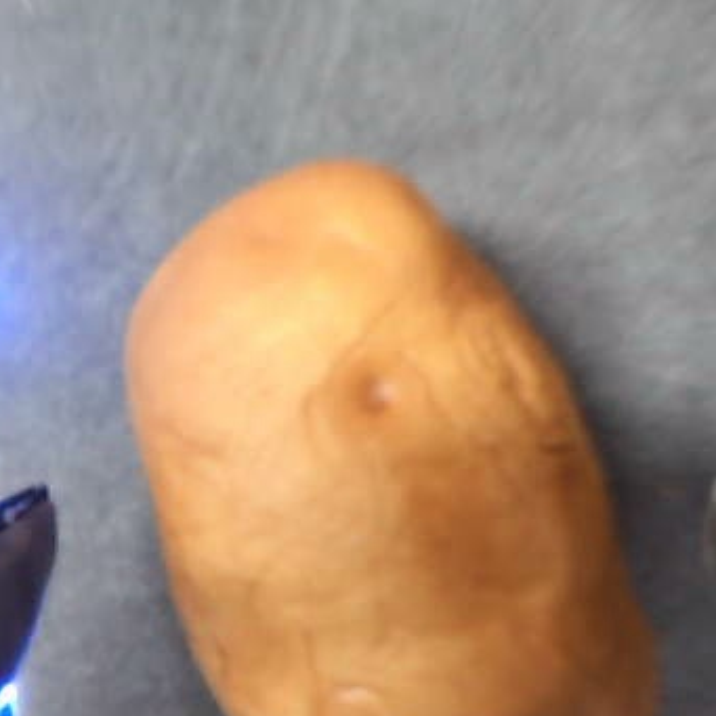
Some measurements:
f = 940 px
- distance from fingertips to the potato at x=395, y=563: 29 millimeters
